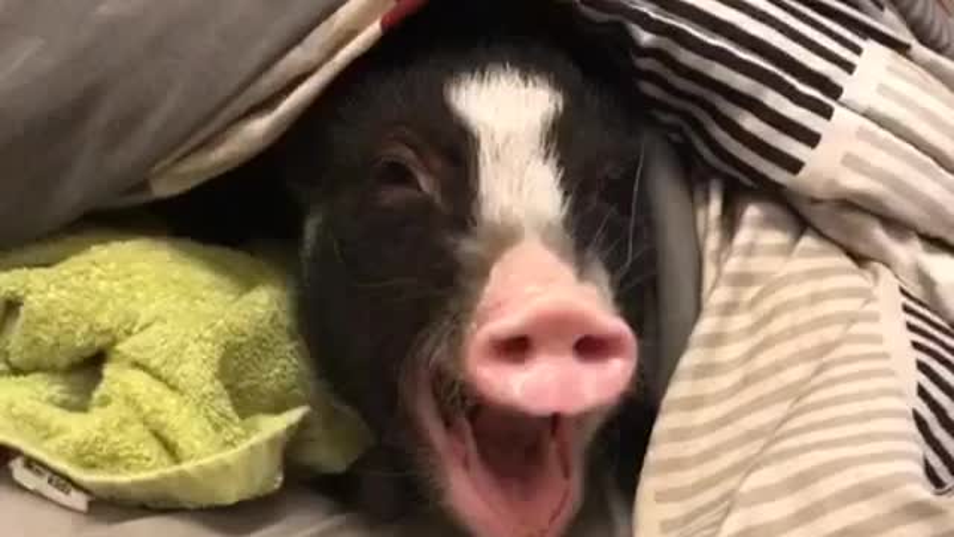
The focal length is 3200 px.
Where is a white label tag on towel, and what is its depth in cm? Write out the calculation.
Position in the image: (48, 484)
Edge pixels: (11, 463), (88, 507)
Apparent size = sqrt((88 - 11)**2 + (507 - 463)**2) = 89 px
Actual size ~ 2.3 cm
Depth = focal length * actual size / apparent size = 3200 * 2.3 / 89 = 82.7 cm
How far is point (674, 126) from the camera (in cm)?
87.7
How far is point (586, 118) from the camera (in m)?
0.871
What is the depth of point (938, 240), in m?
0.858
